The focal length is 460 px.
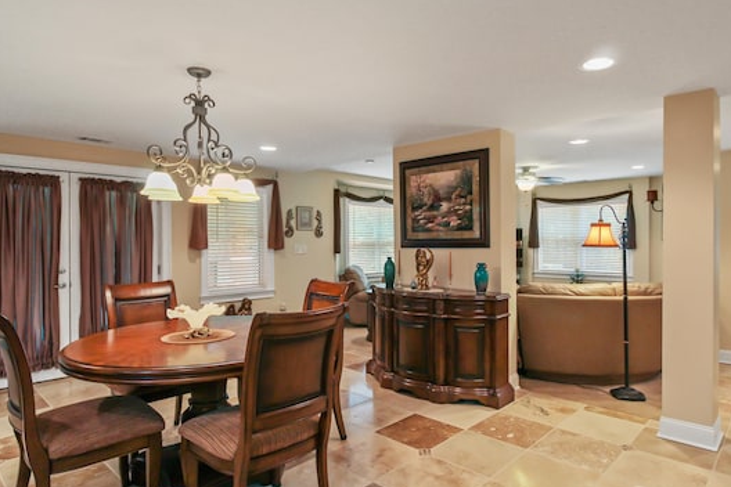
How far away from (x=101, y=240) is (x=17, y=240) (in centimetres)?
67

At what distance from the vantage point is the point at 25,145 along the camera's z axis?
4.42m

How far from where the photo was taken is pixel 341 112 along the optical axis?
3.54 meters

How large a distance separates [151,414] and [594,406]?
10.6 feet

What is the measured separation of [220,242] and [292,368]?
4205mm

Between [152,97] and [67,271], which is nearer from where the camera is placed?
[152,97]

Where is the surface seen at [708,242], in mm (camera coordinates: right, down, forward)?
(2194, -3, 2853)

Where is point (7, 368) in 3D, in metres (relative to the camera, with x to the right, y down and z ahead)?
(-1.58, 0.56, 2.09)

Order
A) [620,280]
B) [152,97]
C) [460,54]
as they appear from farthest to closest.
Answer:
[620,280] → [152,97] → [460,54]

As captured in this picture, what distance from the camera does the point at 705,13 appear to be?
193cm

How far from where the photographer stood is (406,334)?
403cm

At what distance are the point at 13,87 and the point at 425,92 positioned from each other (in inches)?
103

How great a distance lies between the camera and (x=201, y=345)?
2.47m

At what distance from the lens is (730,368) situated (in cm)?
462

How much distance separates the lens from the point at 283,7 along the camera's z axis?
1975 mm

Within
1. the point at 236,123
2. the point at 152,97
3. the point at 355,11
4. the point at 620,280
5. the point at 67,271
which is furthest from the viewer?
the point at 620,280

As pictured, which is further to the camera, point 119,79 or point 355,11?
point 119,79

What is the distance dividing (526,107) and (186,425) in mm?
2954

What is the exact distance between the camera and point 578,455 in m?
2.76

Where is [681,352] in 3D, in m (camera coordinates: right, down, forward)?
(2.11, 0.73, 2.95)

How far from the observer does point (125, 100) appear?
3259mm

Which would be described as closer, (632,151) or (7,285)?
(7,285)

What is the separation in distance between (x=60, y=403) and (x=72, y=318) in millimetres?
1014
